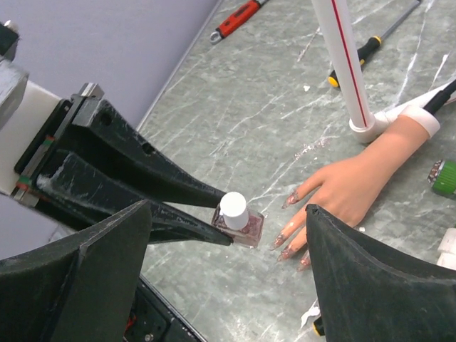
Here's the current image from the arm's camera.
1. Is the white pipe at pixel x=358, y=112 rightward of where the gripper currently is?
yep
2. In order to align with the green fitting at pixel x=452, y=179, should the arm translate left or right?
right
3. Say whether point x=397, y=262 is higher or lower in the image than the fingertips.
lower
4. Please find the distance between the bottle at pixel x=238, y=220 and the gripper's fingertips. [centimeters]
3.9 cm
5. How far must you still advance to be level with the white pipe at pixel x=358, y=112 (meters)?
0.219 m
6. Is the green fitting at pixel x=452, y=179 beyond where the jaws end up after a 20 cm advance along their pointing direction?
nope
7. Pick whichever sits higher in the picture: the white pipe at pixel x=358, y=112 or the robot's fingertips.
the white pipe at pixel x=358, y=112
